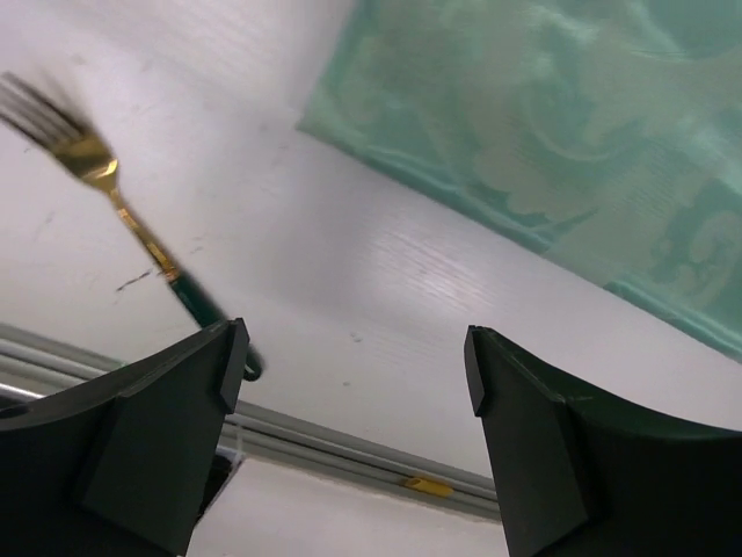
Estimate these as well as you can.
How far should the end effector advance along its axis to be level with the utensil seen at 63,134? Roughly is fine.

9cm.

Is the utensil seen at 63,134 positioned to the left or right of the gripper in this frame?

Left.

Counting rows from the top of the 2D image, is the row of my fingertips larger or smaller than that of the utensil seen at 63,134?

Larger.

